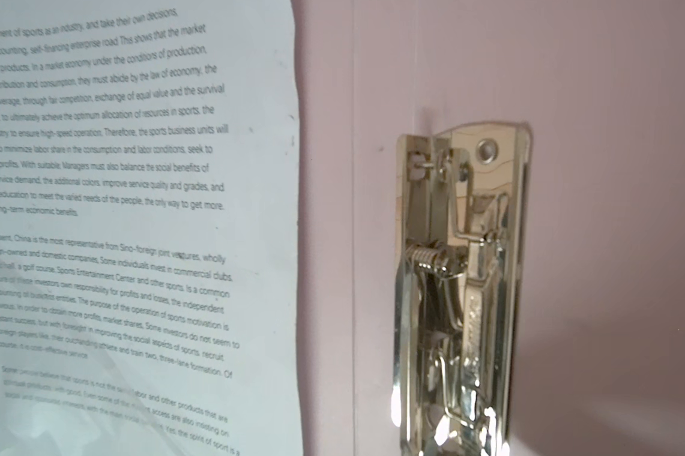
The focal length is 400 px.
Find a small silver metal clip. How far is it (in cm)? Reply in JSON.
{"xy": [461, 167], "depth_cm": 10.1}
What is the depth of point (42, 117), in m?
0.162
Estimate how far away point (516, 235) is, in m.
0.097
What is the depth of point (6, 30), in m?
0.159
